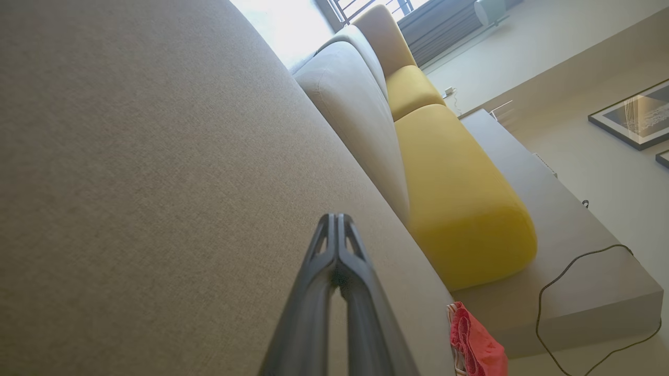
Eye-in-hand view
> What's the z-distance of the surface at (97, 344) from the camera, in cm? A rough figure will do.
11 cm.
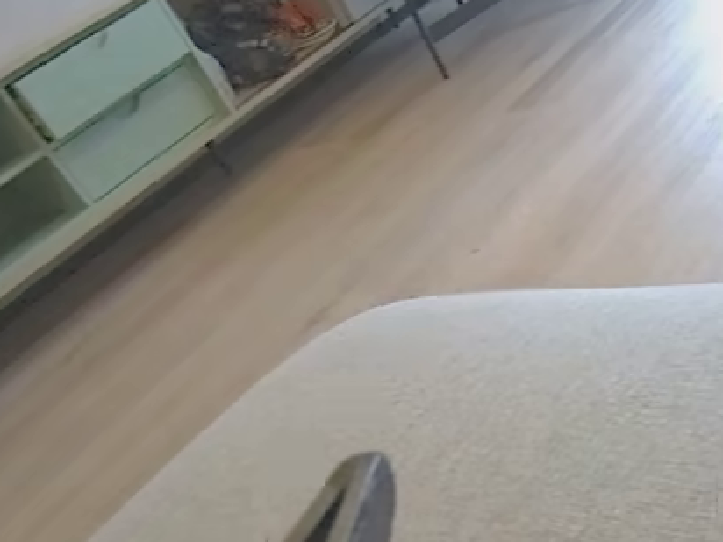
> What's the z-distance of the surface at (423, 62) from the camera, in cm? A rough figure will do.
257 cm.
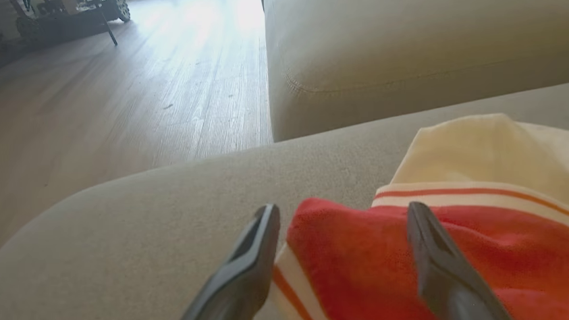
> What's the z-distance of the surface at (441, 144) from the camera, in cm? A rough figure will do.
15 cm.
